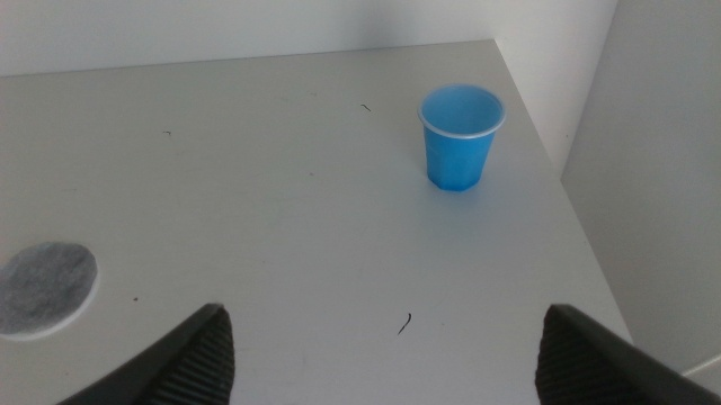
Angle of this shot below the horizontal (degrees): 48
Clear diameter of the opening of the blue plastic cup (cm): 6.1
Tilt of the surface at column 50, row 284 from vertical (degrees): 89
